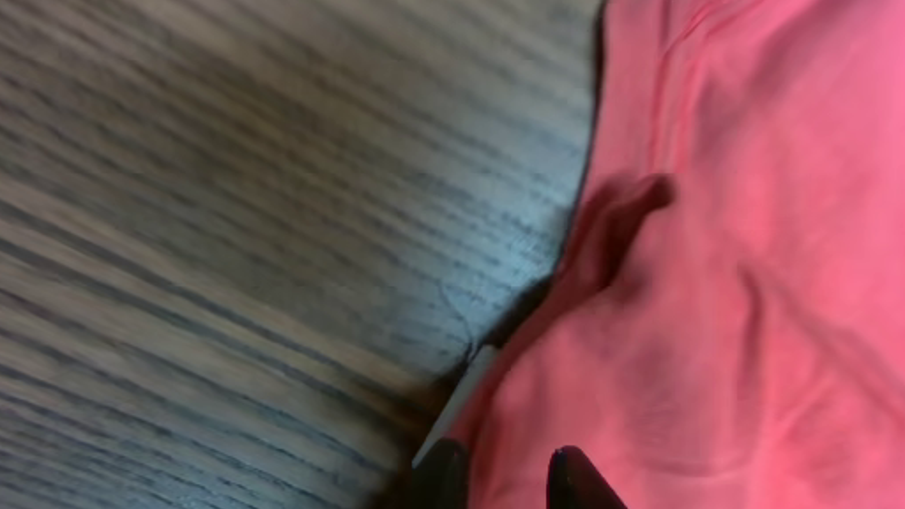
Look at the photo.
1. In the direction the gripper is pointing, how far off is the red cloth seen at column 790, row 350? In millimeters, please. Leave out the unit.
47
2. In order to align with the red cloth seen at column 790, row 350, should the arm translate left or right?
right
